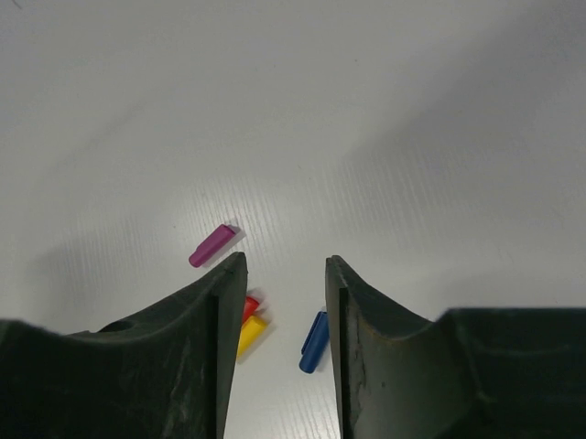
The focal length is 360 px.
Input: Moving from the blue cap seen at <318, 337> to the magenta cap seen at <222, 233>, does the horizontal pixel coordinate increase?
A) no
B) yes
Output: A
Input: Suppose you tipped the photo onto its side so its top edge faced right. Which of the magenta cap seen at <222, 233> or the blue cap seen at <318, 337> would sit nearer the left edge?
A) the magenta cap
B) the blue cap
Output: B
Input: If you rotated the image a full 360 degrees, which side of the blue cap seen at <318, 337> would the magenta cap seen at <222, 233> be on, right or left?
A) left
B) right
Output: A
